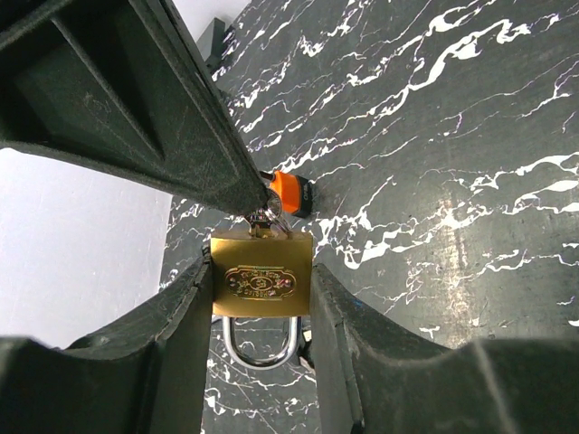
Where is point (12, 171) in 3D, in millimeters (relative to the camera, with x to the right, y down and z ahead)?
(-468, -77, 630)

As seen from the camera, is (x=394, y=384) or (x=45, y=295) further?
(x=45, y=295)

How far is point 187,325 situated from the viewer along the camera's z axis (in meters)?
0.090

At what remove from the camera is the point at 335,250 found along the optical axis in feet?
1.262

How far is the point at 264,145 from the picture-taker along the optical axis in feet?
1.791

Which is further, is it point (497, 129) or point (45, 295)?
point (45, 295)

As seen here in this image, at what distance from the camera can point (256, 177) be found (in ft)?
0.431

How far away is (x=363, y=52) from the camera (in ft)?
1.396

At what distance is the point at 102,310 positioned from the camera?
2.204ft

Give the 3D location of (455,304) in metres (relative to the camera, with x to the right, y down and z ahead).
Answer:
(0.115, 0.061, 0.278)

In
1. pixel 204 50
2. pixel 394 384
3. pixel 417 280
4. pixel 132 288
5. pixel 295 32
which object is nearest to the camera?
pixel 394 384

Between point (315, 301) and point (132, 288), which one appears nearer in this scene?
point (315, 301)

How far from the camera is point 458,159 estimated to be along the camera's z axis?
304 mm

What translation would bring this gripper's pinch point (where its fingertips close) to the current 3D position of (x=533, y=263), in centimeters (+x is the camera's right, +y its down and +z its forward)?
(16.0, 0.9, 9.7)

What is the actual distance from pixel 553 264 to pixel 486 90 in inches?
5.41

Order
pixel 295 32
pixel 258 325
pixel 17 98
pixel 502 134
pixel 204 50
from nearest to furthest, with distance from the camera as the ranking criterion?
pixel 17 98
pixel 502 134
pixel 258 325
pixel 295 32
pixel 204 50

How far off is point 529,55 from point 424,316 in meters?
0.199

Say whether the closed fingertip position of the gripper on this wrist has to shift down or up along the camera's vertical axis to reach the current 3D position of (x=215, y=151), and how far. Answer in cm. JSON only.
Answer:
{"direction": "up", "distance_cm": 4.0}

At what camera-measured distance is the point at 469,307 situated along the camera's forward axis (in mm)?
269

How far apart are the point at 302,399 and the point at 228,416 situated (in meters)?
0.137

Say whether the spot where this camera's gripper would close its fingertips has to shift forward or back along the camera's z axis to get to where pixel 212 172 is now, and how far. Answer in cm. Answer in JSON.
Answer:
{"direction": "back", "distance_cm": 2.2}

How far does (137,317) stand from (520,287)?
0.241 m

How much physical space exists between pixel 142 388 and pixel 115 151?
0.087 meters

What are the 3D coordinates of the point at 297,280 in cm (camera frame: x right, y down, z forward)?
(0.3, 2.3, 14.0)

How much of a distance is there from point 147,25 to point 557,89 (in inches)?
10.44

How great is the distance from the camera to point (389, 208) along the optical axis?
0.344 metres

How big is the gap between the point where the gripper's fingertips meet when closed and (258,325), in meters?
0.323
